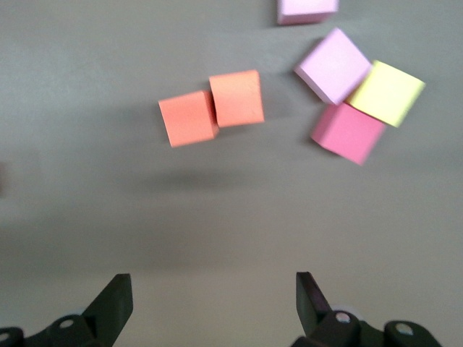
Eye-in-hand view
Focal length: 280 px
If the arm on the image's left takes whichever of the two is further left, which does it take, the pink block at <344, 131> or the orange block at <235, 90>?
The orange block.
One person says the orange block at <235, 90> is left of the pink block at <344, 131> in the camera view; another says right. Which word did the correct person use: left or right?
Left.
